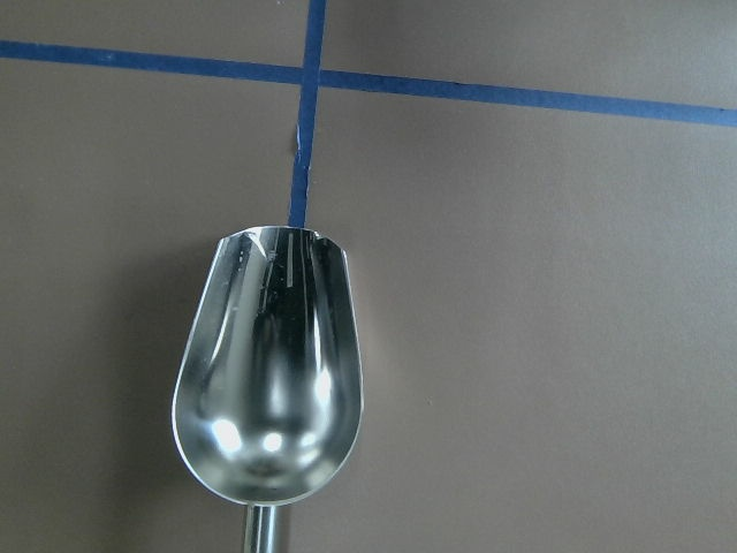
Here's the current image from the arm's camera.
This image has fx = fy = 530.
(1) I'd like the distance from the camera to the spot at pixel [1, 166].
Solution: The depth is 31.4 cm.
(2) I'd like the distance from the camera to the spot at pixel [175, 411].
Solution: The depth is 27.5 cm.
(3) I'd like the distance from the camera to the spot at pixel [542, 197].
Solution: The depth is 31.7 cm.
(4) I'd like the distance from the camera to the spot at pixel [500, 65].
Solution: The depth is 31.6 cm.
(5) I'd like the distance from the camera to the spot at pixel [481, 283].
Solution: The depth is 31.7 cm.
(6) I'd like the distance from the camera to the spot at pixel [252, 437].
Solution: The depth is 28.8 cm.
